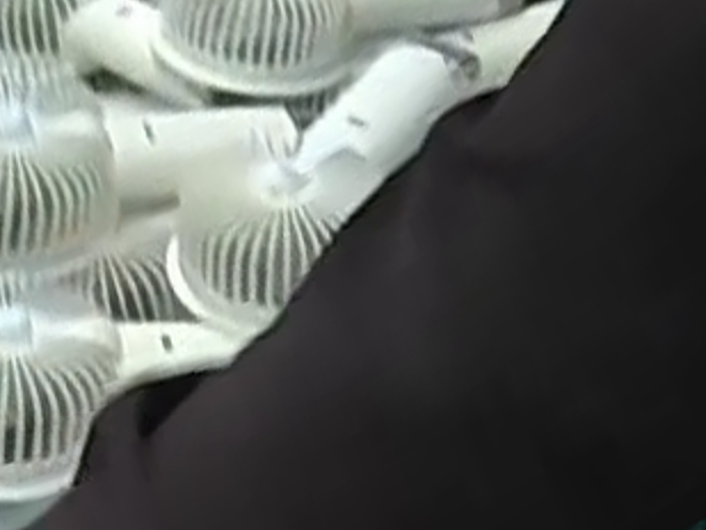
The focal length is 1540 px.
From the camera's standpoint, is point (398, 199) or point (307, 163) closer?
point (398, 199)

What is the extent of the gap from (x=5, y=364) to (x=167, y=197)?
0.106 m

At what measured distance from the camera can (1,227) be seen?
1.850 ft

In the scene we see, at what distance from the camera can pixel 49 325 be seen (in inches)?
21.28

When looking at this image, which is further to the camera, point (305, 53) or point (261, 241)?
point (305, 53)

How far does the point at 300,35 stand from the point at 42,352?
188mm

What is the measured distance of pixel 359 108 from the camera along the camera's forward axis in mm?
610

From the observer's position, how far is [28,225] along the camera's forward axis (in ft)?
1.860

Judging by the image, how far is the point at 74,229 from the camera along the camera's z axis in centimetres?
57.6

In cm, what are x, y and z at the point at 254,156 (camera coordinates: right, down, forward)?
(-3.7, -4.1, 57.3)

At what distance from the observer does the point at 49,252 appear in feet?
1.882

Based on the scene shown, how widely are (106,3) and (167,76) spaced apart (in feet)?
0.179

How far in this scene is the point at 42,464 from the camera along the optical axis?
0.531 metres

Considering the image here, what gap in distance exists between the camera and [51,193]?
1.863 ft

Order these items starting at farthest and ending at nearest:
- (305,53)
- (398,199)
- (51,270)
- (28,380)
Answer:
(305,53) > (51,270) > (28,380) > (398,199)

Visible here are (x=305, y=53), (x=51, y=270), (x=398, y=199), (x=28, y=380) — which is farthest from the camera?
(x=305, y=53)

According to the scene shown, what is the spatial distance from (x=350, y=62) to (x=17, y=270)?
18.0 cm

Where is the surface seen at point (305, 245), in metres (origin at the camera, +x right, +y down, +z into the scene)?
(-0.018, -0.007, 0.561)

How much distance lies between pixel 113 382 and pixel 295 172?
103 mm

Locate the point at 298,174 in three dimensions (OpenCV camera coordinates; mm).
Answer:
(-20, -34, 570)

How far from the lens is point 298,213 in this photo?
558 millimetres

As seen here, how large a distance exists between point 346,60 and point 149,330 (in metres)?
0.170

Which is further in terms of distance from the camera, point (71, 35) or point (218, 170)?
point (71, 35)
